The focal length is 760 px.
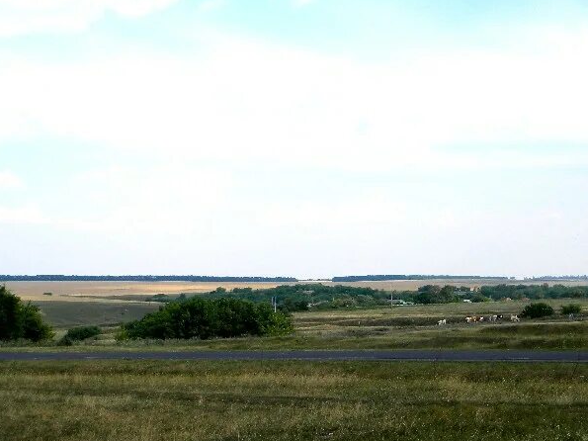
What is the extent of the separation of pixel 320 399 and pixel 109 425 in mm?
6697

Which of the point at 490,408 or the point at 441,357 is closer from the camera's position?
the point at 490,408

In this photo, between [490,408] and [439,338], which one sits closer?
[490,408]

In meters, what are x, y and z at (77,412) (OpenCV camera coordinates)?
(-6.14, 5.46, 21.54)

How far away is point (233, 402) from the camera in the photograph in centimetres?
2329

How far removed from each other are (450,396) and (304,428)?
19.2 feet

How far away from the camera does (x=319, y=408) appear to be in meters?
21.4

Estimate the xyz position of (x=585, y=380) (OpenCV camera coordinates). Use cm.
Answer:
(982, 538, 2590)

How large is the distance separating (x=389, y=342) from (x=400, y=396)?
20588mm

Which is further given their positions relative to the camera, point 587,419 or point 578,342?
point 578,342

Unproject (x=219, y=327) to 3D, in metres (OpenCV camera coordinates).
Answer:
(-5.80, 8.39, 59.50)

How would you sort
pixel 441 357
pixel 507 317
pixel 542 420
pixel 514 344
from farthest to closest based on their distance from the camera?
pixel 507 317 → pixel 514 344 → pixel 441 357 → pixel 542 420

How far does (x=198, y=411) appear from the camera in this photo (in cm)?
2176

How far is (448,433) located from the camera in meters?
18.1

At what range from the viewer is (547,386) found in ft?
80.6

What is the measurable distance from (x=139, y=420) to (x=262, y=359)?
1354cm

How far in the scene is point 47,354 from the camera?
38.3 meters

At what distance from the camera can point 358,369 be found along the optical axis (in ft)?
97.1

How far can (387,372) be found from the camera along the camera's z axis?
28.6 metres

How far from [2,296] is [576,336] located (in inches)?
1591

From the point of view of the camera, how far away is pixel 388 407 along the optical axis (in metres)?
21.4

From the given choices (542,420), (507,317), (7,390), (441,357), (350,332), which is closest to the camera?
(542,420)

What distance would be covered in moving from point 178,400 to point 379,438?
827 cm
